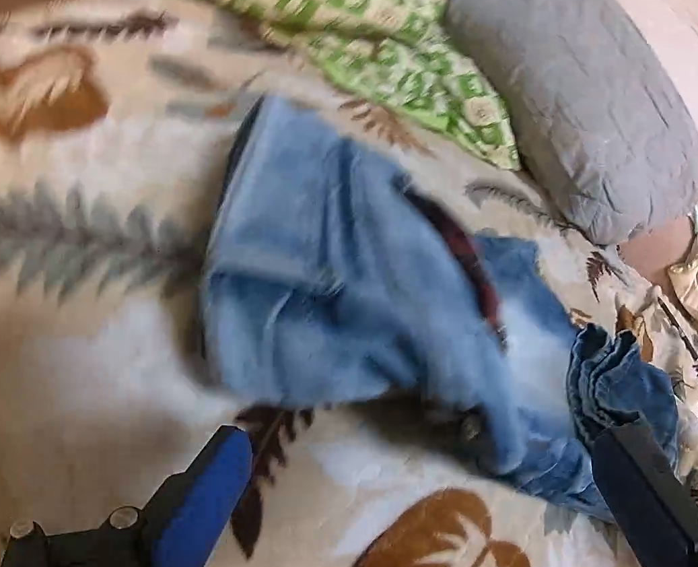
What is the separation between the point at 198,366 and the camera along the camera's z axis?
0.571 ft

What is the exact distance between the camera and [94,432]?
0.135 meters

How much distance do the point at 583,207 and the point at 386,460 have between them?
19.46 inches

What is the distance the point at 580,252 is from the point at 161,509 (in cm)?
59.3

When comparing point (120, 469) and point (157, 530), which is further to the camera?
point (120, 469)

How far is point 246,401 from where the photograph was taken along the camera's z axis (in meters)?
0.176

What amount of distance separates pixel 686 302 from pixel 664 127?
40.3 cm

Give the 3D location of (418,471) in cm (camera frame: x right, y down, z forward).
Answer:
(3.4, 9.7, 19.6)

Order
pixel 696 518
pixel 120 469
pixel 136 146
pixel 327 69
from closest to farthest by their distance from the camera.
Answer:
pixel 696 518 < pixel 120 469 < pixel 136 146 < pixel 327 69

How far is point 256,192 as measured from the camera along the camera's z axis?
0.568ft

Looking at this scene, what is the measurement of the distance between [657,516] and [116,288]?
212mm

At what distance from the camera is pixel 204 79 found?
0.308m

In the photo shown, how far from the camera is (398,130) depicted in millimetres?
438

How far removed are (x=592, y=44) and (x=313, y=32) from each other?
0.426m

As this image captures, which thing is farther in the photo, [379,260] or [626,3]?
[626,3]

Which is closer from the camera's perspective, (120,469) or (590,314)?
(120,469)

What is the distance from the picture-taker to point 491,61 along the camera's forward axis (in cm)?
50.1

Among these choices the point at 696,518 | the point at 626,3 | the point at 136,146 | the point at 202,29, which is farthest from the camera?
the point at 626,3

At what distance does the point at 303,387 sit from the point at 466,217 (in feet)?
0.970

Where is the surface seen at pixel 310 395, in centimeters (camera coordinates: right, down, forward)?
(-1.6, 4.3, 15.8)

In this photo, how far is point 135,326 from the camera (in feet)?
0.554

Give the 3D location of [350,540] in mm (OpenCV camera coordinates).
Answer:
(-3, 113, 159)

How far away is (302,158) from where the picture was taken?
0.648 feet
